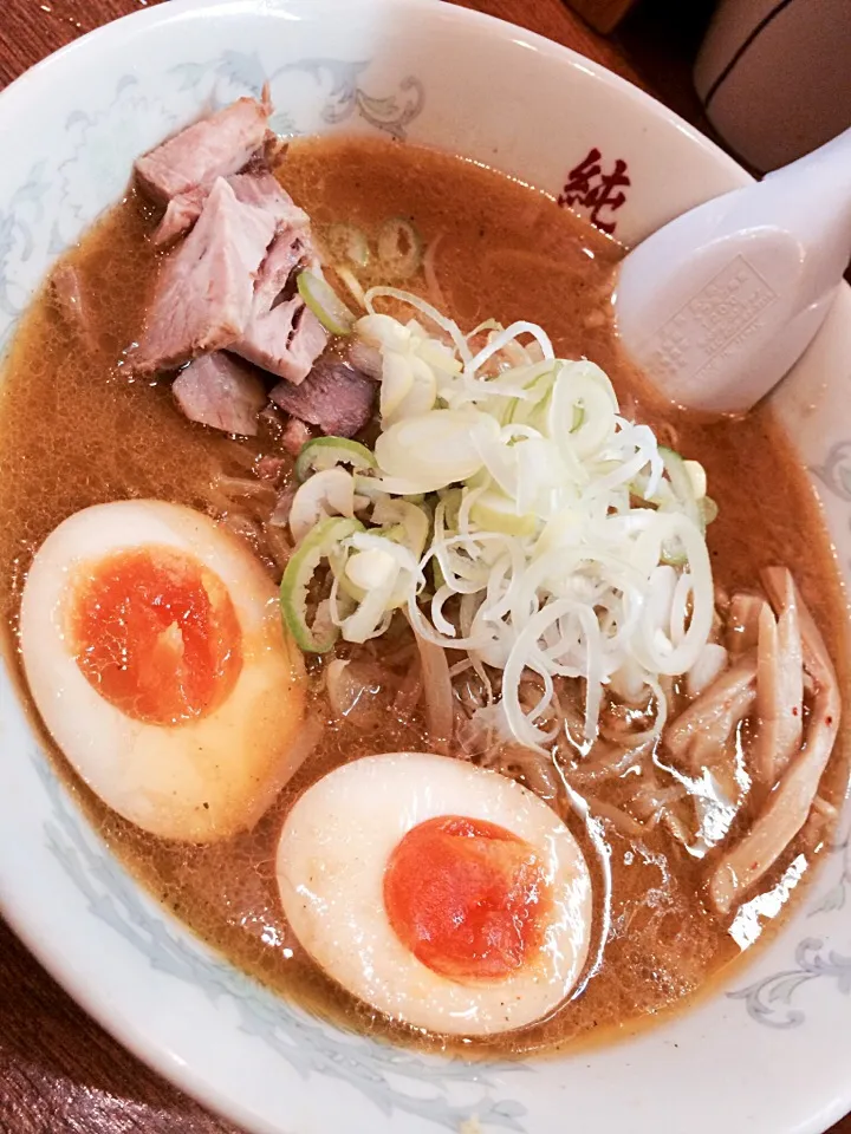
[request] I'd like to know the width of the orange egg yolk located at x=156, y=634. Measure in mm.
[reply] 29 millimetres
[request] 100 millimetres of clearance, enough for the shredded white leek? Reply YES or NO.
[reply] YES
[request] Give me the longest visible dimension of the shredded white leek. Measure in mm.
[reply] 87 millimetres
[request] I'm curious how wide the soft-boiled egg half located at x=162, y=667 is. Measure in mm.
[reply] 40 millimetres
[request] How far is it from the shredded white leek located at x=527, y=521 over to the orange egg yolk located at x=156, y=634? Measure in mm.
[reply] 62 millimetres
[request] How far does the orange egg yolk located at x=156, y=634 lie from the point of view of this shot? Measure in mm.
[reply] 223 millimetres
